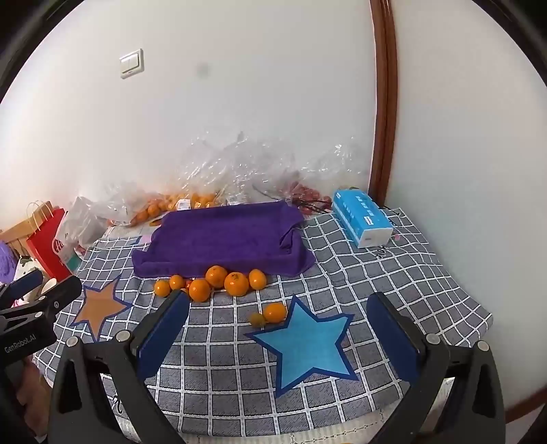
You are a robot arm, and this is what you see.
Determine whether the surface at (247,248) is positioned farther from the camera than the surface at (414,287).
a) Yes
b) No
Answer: a
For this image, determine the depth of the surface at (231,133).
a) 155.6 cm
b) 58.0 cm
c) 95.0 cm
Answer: b
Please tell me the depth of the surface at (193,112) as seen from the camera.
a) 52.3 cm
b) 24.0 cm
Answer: a
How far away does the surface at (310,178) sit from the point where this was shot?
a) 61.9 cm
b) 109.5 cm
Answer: a
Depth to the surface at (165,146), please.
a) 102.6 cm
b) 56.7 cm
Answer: b
